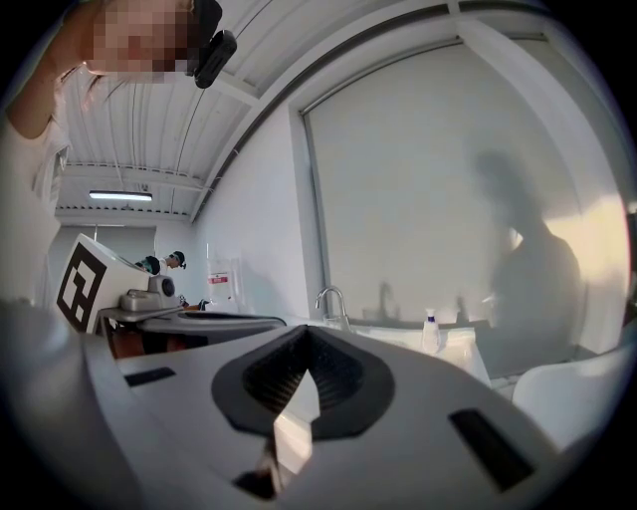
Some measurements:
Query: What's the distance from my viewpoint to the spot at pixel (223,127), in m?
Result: About 1.272 metres.
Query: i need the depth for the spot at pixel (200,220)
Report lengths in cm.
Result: About 274.8 centimetres.
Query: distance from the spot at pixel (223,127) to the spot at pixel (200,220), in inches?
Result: About 85.0 inches.
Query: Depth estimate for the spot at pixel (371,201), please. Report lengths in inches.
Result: About 27.6 inches.
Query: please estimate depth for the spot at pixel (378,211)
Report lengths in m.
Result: About 0.680 metres.
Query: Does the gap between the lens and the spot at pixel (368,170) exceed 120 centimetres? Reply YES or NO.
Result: NO.
